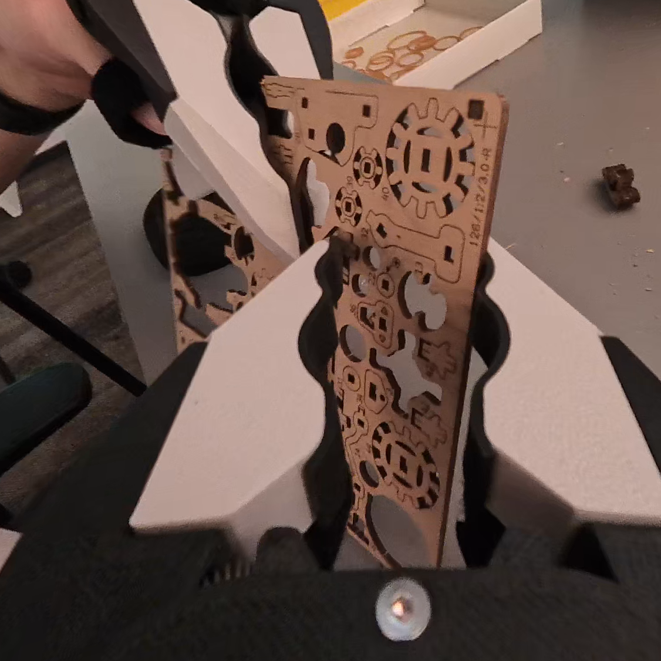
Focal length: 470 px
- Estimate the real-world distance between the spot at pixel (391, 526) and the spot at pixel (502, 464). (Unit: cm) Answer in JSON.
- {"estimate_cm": 14.3}
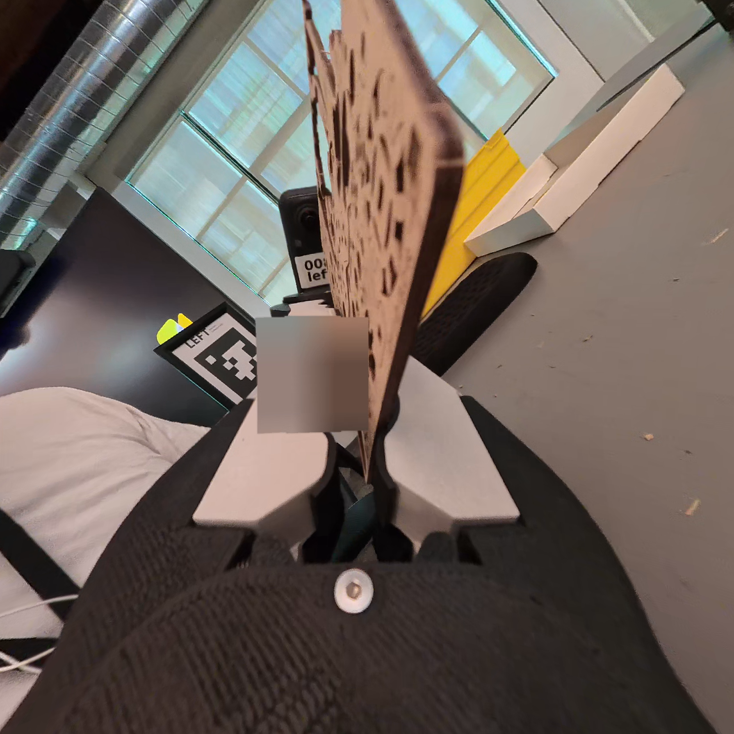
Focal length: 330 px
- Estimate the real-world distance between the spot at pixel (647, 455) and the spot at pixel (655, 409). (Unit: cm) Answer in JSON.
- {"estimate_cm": 2.0}
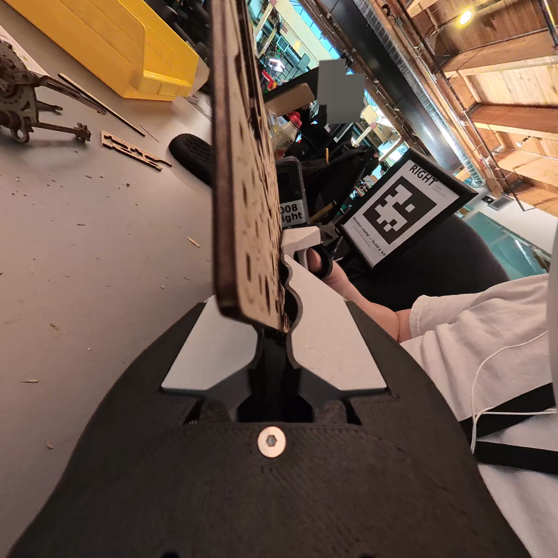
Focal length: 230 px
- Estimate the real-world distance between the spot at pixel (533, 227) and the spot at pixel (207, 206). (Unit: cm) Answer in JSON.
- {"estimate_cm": 695.1}
